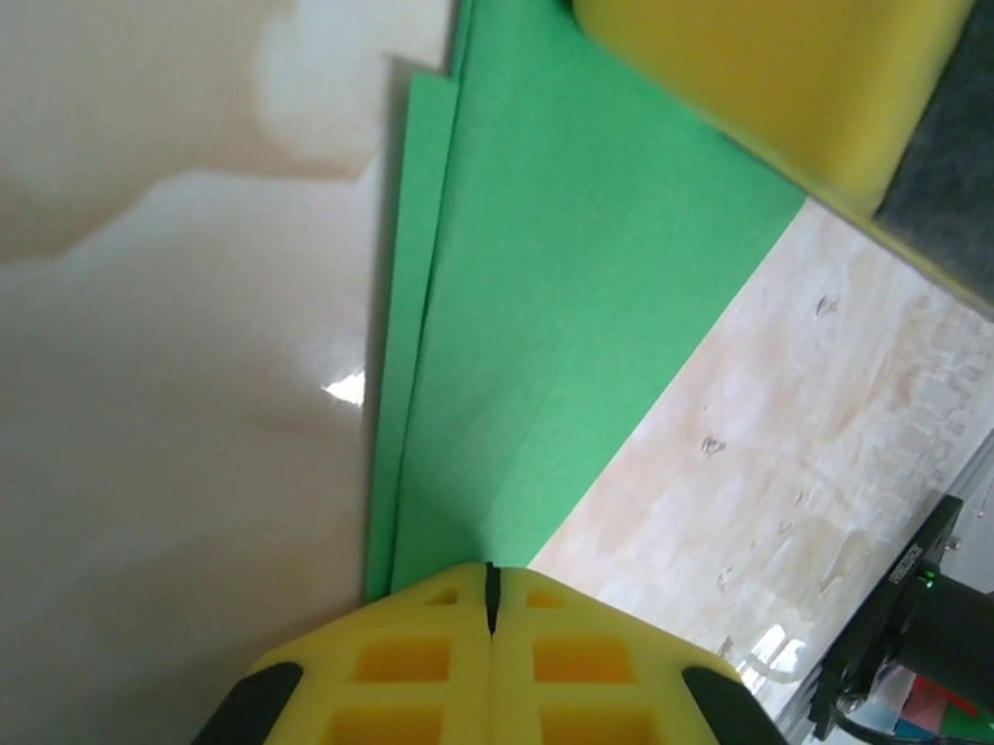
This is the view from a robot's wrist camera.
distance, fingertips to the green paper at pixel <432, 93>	0.071 m
